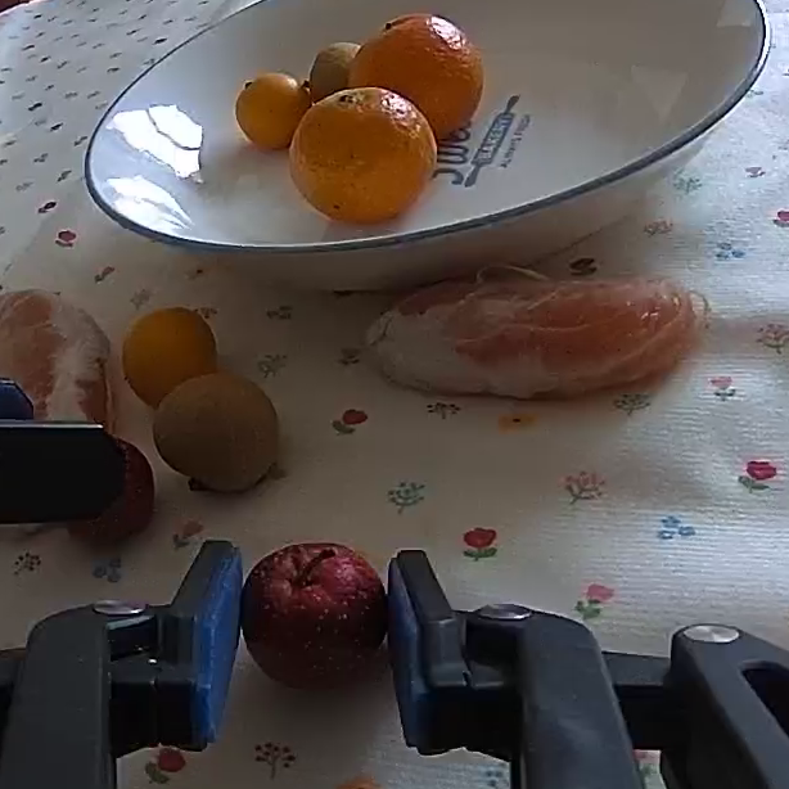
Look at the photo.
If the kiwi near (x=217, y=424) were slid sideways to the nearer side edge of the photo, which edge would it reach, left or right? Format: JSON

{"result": "left"}

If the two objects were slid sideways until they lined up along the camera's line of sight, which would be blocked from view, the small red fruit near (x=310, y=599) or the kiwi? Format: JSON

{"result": "the kiwi"}

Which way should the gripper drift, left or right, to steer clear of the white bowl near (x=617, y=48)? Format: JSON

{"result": "left"}

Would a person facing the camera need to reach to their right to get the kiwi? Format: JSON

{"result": "yes"}

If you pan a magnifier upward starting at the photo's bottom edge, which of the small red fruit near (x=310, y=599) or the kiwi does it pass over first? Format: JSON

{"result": "the small red fruit"}

